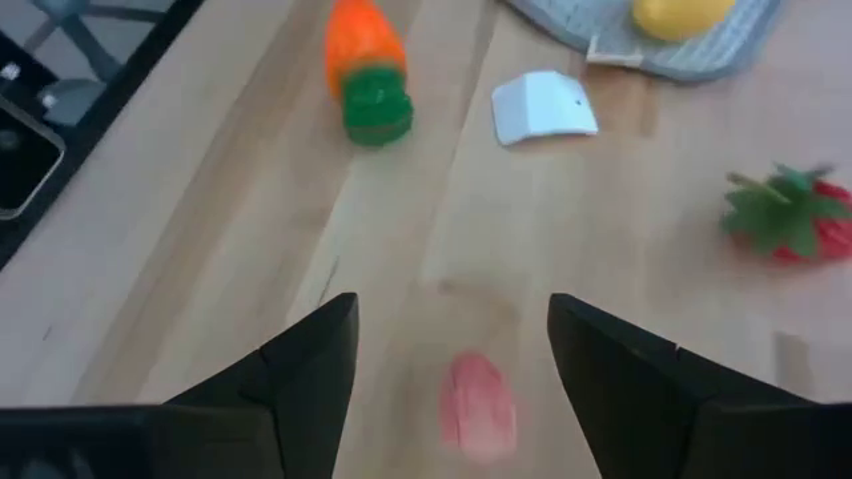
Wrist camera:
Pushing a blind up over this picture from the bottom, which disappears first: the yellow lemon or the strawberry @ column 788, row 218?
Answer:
The strawberry.
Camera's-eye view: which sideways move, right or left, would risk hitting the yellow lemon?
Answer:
Right.
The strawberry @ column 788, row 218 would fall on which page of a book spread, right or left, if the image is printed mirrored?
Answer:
Left.
